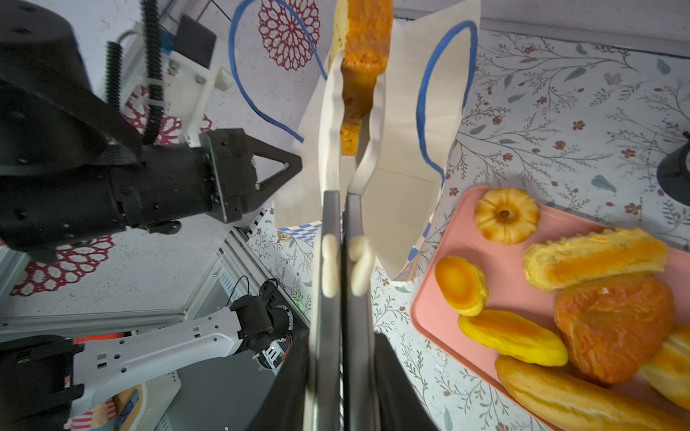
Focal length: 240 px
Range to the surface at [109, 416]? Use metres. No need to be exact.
0.58 m.
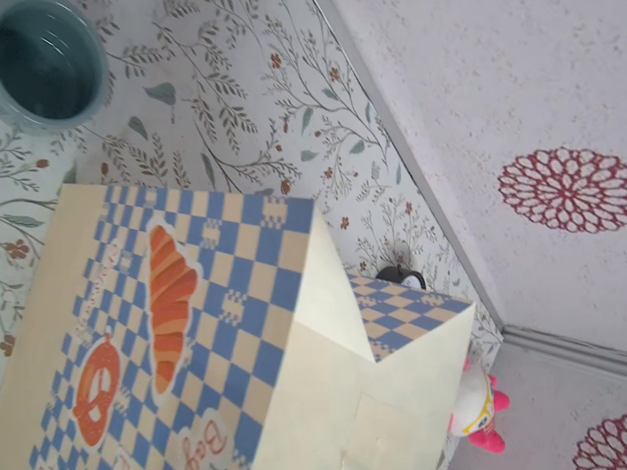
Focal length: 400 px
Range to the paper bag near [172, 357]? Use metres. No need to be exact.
0.16 m.
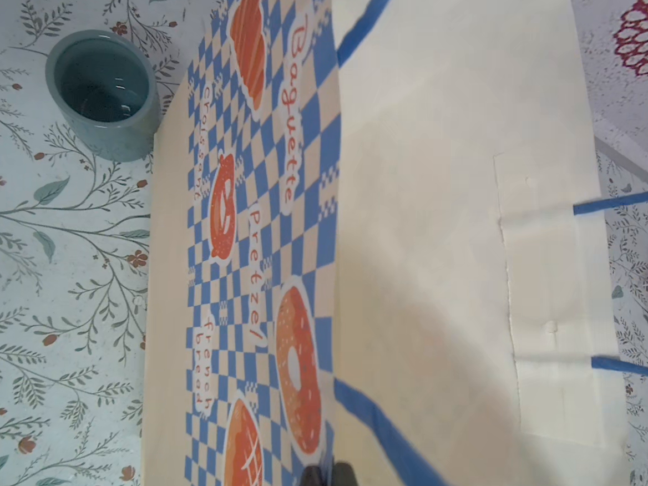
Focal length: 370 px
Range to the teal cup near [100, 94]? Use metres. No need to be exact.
0.36 m.
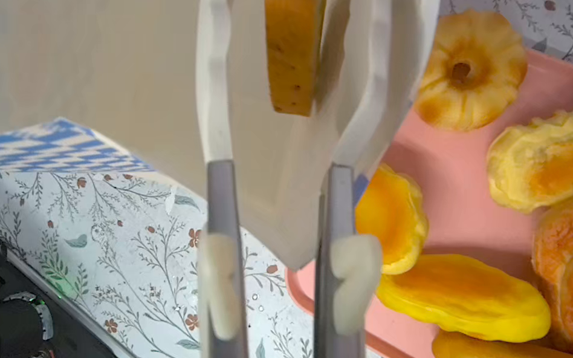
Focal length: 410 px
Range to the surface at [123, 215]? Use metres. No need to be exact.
0.42 m.
